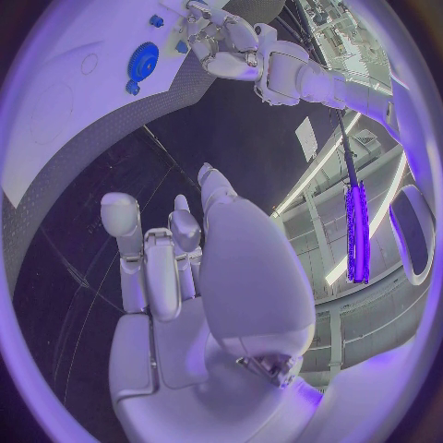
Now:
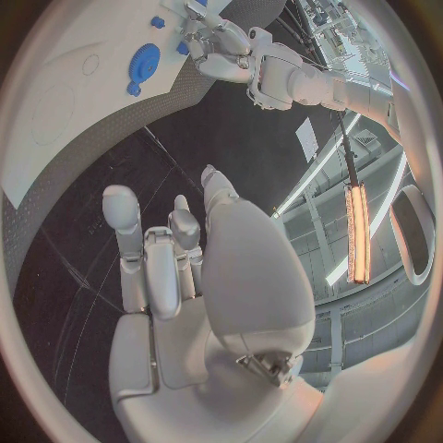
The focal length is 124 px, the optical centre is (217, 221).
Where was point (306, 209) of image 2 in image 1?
[306, 209]
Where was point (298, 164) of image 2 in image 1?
[298, 163]
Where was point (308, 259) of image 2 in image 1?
[308, 259]
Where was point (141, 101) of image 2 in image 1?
[140, 100]
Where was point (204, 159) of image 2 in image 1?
[203, 157]
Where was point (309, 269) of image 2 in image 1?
[309, 269]
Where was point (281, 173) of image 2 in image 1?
[280, 172]
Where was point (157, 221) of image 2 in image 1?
[157, 219]
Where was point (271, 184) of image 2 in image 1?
[271, 183]
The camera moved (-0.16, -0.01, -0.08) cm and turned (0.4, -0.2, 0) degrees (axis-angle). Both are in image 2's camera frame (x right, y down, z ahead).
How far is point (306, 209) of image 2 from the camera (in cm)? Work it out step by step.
Same point in image 1: (306, 209)
Lens distortion: too large to triangulate
Depth ≈ 255.4 cm
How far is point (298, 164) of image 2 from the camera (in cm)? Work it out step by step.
Same point in image 1: (298, 163)
Lens distortion: too large to triangulate
Depth ≈ 103.5 cm
